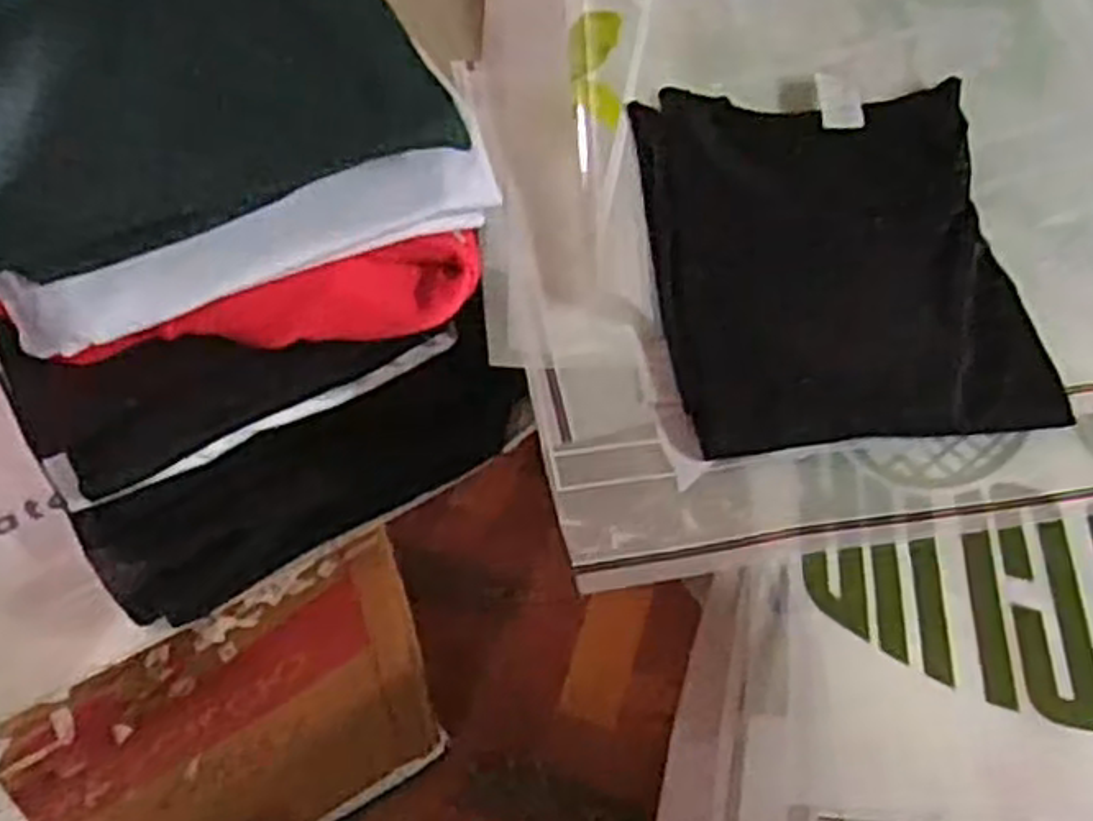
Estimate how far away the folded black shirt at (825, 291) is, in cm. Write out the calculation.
Opposite edges: (629, 106), (1074, 422)
Physical size ≈ 29.9 cm
Size in the image = √((1074 - 629)² + (422 - 106)²) = 546 px
Focal length ≈ 1020 px
Depth = focal length · physical size / size in the image = 1020 · 29.9 / 546 = 55.9 cm
